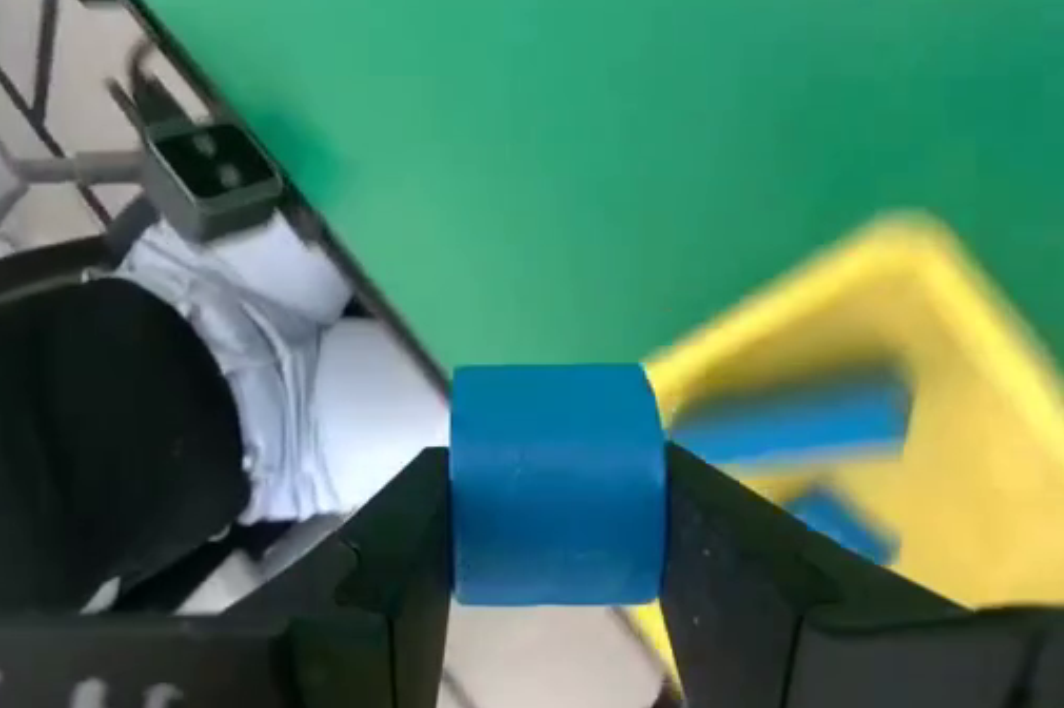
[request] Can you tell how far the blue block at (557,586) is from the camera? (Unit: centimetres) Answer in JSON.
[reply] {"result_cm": 9.2}
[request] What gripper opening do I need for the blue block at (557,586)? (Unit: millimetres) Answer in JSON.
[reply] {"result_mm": 28}
